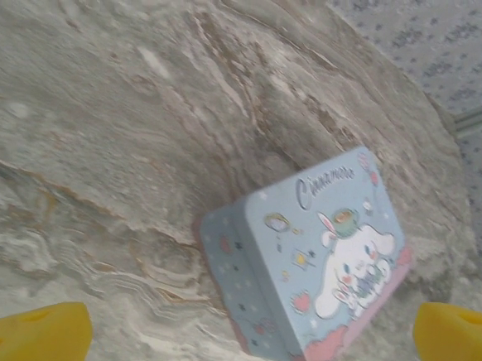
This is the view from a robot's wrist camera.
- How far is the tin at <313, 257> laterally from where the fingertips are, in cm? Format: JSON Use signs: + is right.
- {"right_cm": 4.5}
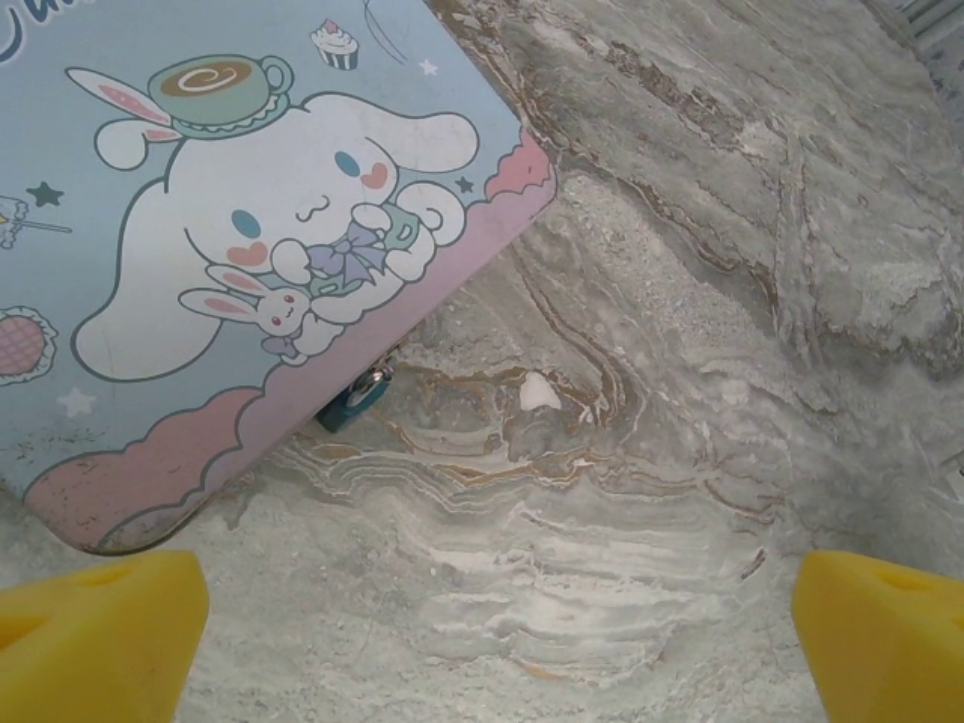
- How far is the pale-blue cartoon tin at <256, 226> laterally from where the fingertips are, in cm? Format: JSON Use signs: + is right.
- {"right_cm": -6.0}
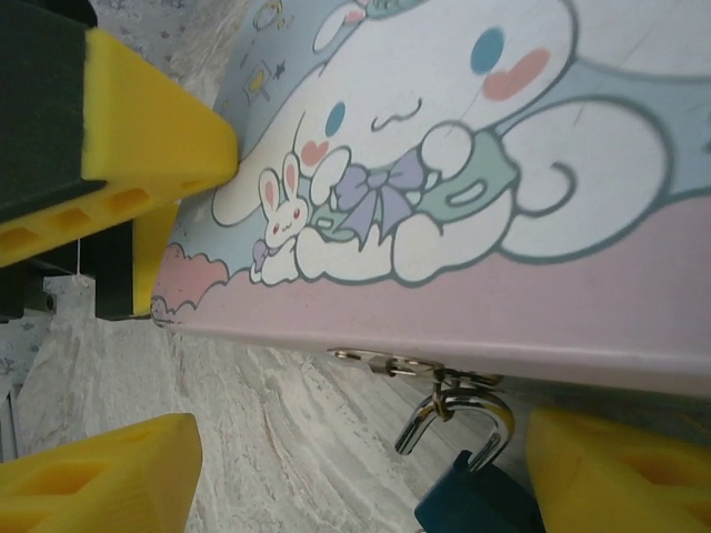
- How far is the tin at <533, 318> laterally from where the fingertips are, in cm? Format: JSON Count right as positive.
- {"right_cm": 1.8}
